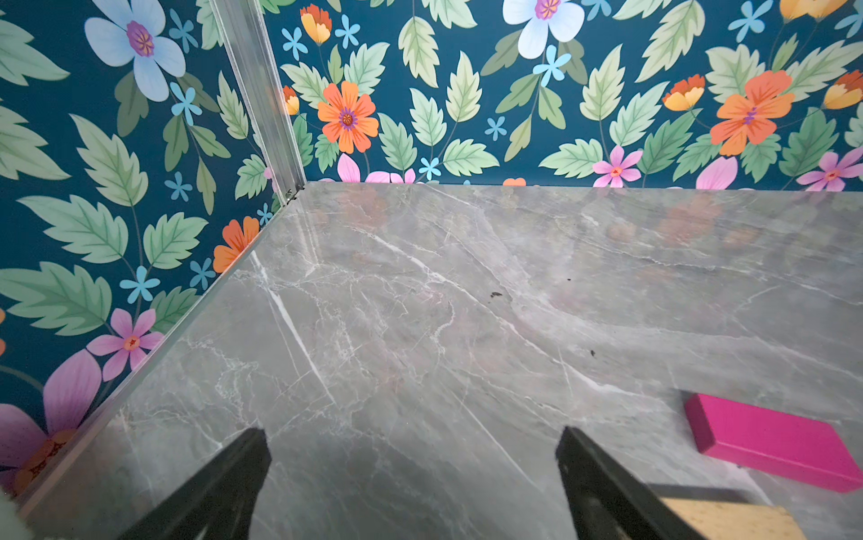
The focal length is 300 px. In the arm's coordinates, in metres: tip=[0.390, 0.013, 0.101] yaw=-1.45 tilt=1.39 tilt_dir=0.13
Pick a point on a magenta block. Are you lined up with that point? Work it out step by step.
Magenta block: pixel (762, 445)
Going straight down, the gripper lands at: (428, 534)
Gap right in the image ~ 0.175 m
Gap up in the image ~ 0.029 m
Image right, in the arm's axes = (cos(yaw), sin(yaw)) = (cos(-1.45), sin(-1.45)) = (0.121, -0.993)
Image up, in the arm's axes = (-sin(yaw), cos(yaw)) = (0.993, 0.121)
Move = gap right * image right + gap up * image up = 0.175 * (0.121, -0.993) + 0.029 * (0.993, 0.121) = (0.050, -0.170) m
Goal = tip + move = (0.390, 0.013) + (0.050, -0.170) = (0.440, -0.157) m
Distance to move = sqrt(0.050**2 + (-0.170)**2) = 0.177 m
Lined up (within 0.02 m)? 0.177 >= 0.02, so no
